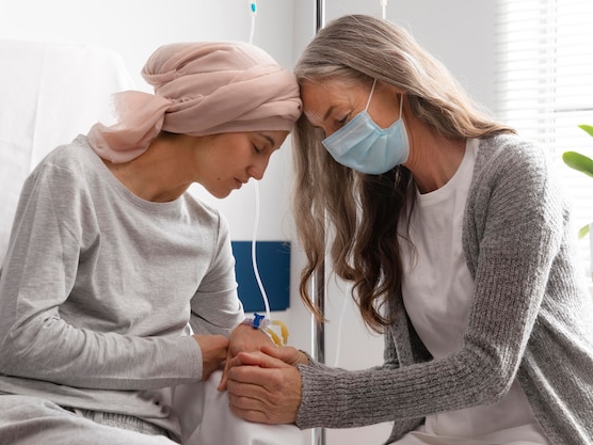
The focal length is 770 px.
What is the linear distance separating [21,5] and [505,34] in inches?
60.4

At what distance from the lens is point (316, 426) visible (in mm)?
1325

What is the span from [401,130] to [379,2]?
1.43 m

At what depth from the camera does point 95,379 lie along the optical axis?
123 cm

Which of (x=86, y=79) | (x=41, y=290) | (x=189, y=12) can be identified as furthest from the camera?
(x=189, y=12)

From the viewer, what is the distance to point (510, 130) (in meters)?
1.48

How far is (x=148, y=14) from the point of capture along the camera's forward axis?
7.83 ft

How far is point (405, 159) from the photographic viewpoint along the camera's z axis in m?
1.49

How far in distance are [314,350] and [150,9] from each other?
1172 mm

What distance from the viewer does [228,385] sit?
135 cm

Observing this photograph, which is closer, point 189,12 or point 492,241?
point 492,241

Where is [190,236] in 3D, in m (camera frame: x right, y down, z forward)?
(-0.21, 0.03, 1.49)

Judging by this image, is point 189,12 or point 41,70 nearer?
point 41,70

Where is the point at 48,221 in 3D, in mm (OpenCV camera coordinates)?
(-394, -2, 1211)

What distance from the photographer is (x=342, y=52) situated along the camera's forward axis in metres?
1.43

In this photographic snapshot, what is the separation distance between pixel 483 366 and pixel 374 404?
19 cm

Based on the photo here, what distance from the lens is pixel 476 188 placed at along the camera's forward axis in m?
1.36

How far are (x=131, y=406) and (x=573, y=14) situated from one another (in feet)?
6.43

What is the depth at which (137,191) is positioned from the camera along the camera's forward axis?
4.56ft

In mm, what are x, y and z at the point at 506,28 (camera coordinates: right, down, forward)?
(703, -651, 2576)

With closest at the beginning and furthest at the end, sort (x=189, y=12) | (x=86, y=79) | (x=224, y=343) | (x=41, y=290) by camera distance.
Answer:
1. (x=41, y=290)
2. (x=224, y=343)
3. (x=86, y=79)
4. (x=189, y=12)

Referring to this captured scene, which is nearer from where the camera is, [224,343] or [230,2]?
[224,343]

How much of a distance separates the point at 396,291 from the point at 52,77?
862 mm
